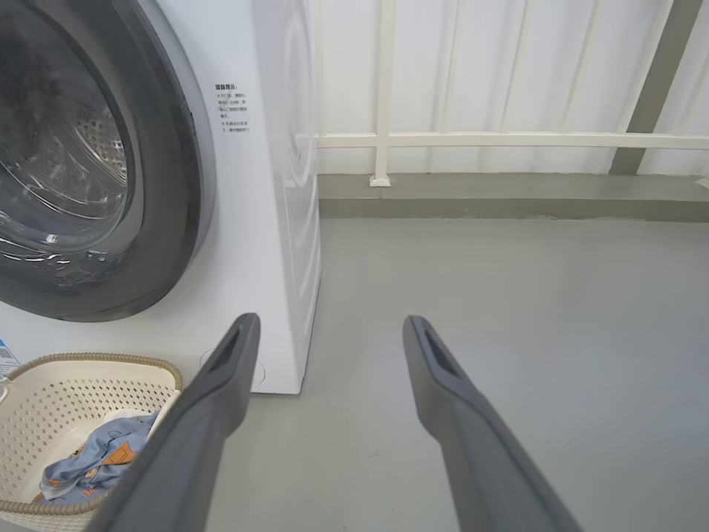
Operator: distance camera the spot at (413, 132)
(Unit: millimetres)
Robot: ~1184 mm
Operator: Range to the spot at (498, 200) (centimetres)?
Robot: ~118 cm
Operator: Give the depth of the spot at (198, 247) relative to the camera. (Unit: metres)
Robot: ~0.40 m
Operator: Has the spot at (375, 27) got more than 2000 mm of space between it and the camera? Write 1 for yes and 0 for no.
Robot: 0
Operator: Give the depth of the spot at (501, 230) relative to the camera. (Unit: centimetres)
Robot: ~115 cm
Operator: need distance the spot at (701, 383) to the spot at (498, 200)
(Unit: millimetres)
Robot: ~683 mm
